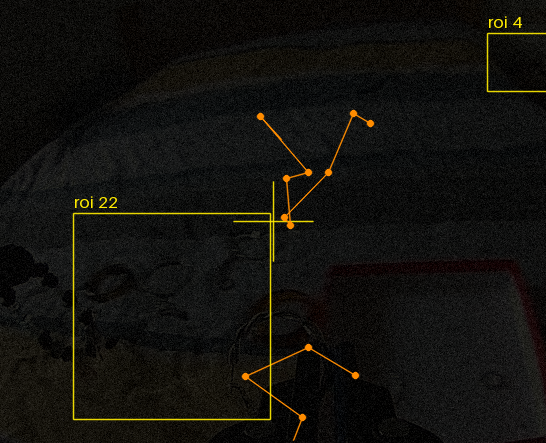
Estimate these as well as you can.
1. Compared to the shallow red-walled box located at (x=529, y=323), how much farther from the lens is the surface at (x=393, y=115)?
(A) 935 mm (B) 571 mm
B
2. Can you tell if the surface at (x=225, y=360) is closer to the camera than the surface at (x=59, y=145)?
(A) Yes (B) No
A
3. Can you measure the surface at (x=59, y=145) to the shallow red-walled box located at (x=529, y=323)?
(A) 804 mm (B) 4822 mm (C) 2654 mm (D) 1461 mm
D
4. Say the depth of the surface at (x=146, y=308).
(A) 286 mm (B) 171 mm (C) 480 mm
C
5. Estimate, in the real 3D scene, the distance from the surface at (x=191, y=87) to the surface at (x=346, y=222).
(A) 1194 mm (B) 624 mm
A
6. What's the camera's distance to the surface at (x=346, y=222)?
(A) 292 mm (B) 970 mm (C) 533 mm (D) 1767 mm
C
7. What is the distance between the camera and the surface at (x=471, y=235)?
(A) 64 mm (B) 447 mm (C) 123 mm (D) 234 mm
B
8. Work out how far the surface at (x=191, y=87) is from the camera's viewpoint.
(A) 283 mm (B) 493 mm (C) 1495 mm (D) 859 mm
C
